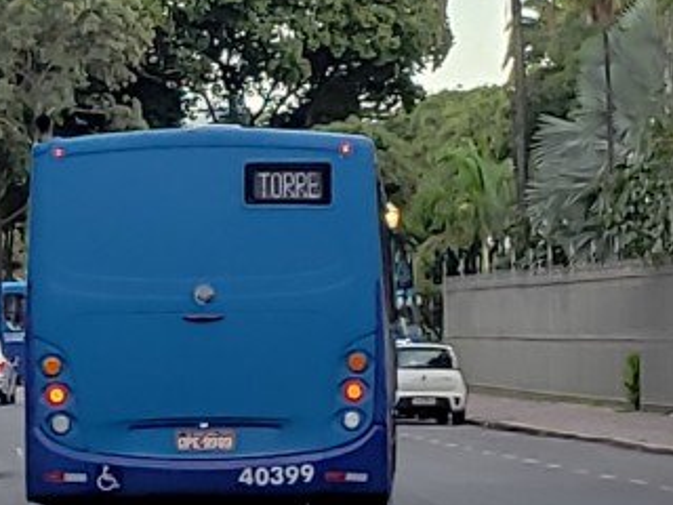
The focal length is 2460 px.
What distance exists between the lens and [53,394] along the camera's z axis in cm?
1673

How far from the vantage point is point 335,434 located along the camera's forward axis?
16.7 metres

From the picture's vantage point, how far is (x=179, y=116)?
74529mm

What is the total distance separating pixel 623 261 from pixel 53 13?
26441 mm

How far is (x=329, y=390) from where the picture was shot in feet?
55.0

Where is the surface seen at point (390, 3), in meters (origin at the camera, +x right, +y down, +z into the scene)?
(1.67, -7.72, 76.03)

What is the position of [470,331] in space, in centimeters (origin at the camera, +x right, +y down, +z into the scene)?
(322, 190, 5954)

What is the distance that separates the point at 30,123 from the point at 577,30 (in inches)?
709

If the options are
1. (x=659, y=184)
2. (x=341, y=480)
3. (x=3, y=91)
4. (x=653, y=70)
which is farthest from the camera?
(x=3, y=91)

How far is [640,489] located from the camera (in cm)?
2568

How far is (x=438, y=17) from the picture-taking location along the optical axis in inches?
2039

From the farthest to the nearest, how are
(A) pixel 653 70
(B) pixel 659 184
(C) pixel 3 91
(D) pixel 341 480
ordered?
(C) pixel 3 91 → (A) pixel 653 70 → (B) pixel 659 184 → (D) pixel 341 480

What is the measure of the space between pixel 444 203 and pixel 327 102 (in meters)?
9.78

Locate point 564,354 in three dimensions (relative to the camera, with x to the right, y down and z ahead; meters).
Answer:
(4.58, 2.04, 49.61)

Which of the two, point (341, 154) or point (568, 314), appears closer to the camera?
point (341, 154)

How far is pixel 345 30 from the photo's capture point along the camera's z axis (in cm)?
7489

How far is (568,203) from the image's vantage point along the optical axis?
54.2 m

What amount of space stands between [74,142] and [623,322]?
1145 inches

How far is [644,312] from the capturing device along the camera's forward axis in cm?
4376

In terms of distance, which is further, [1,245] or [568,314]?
[1,245]

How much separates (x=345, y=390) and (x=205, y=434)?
1.00 m

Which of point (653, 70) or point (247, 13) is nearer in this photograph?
point (653, 70)

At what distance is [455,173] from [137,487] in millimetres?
52447
